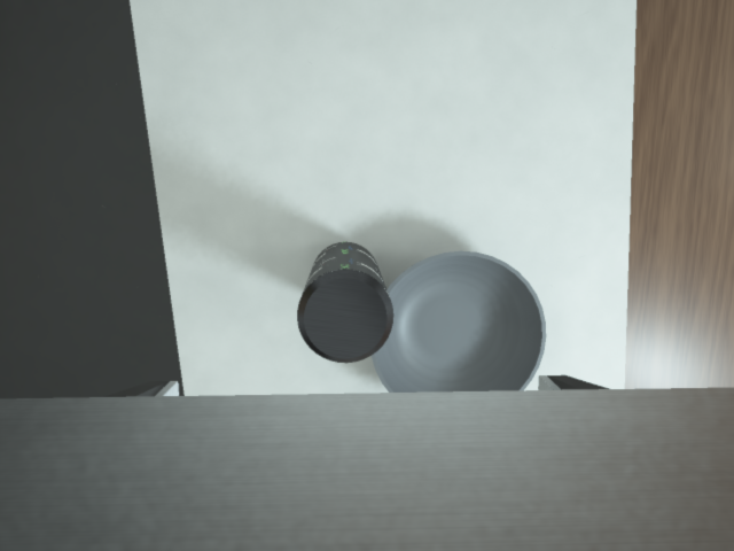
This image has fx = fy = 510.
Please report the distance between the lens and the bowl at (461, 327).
The camera is 42cm from the bowl at (461, 327).
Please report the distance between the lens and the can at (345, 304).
The camera is 27cm from the can at (345, 304).
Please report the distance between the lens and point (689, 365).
The camera is 43cm from point (689, 365).
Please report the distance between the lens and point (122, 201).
The camera is 102cm from point (122, 201).
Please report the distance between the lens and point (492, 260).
The camera is 37cm from point (492, 260).
